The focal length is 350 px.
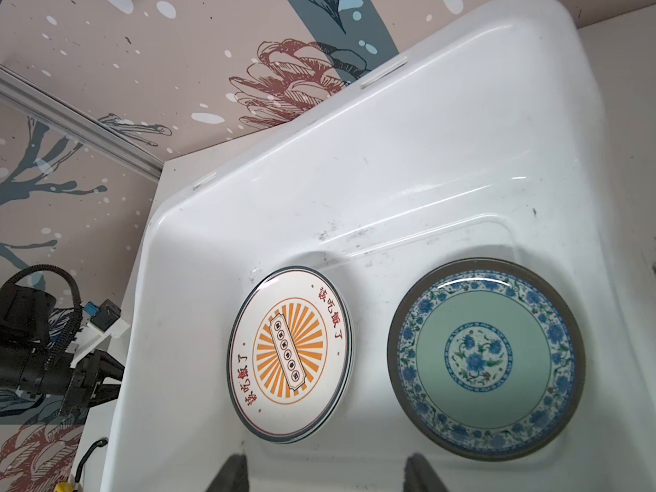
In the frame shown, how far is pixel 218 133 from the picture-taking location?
0.681m

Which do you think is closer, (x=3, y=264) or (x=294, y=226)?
(x=294, y=226)

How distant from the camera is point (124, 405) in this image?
1.110 feet

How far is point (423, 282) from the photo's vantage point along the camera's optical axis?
33.4 centimetres

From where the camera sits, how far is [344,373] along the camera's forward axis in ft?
1.107

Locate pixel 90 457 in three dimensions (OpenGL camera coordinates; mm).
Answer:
(-424, -355, -610)

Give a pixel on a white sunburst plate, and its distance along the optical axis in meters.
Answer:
[291, 354], 0.395 meters

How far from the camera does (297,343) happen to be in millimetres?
396

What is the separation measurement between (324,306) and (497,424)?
192mm

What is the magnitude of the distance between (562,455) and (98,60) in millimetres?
739

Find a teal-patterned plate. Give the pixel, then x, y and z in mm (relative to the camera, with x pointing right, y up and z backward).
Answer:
(486, 357), at (132, -87, -292)

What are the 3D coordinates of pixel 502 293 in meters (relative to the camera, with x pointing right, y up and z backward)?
(0.148, -0.038, -0.301)

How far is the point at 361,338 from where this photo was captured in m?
0.369

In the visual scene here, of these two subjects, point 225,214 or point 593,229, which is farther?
point 225,214

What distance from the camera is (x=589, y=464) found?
235 millimetres

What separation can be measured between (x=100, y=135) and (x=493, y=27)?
30.85 inches

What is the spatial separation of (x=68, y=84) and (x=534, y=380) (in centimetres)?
80.4

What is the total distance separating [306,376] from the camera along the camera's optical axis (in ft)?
1.228

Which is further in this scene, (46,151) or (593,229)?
(46,151)
